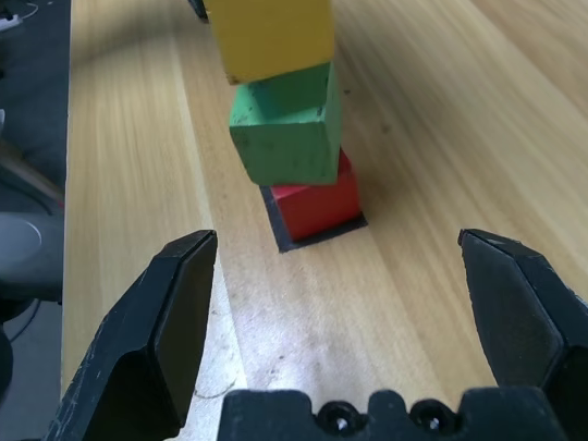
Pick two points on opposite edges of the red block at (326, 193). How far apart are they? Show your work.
Real size ≈ 3.9 cm
Edges: (281, 213), (355, 181)
Size in the image = √((355 − 281)² + (213 − 181)²) = 81 px
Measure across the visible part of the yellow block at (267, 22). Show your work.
Real size ≈ 4.0 cm
Edges: (211, 25), (332, 20)
Size in the image = √((332 − 211)² + (25 − 20)²) = 121 px
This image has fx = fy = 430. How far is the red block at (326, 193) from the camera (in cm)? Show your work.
Distance = focal length × real size / size in the image = 430 × 3.9 / 81 = 20.7 cm
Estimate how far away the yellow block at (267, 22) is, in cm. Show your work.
Distance = focal length × real size / size in the image = 430 × 4.0 / 121 = 14.2 cm
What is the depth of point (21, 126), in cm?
166.2
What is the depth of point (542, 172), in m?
0.223
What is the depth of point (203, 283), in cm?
11.1
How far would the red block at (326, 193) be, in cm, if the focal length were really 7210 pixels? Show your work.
Distance = focal length × real size / size in the image = 7210 × 3.9 / 81 = 347.1 cm
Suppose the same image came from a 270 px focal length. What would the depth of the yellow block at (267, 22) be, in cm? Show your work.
Distance = focal length × real size / size in the image = 270 × 4.0 / 121 = 8.9 cm
